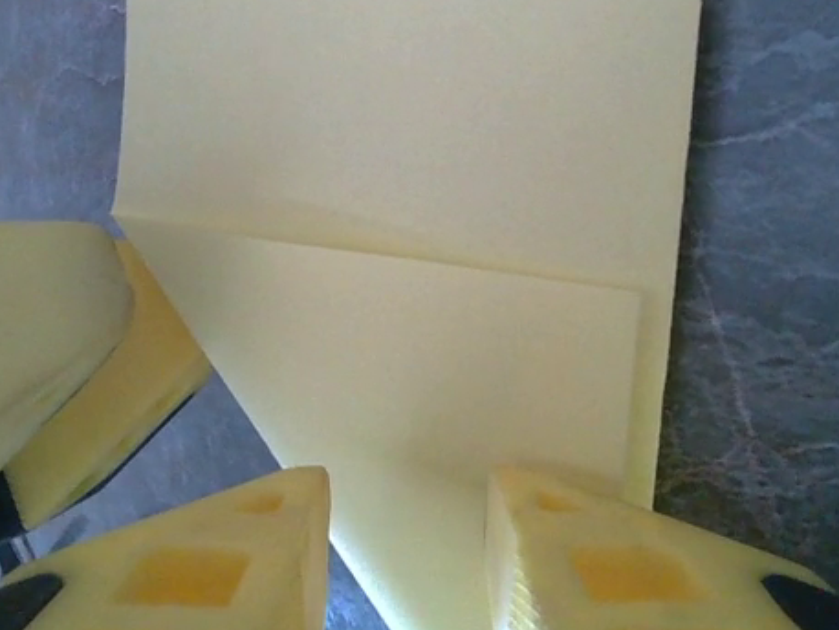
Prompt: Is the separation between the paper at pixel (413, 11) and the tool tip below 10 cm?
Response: yes

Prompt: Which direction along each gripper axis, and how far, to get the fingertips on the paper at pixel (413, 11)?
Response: 0.1 cm right / 5.6 cm up / 3.8 cm forward

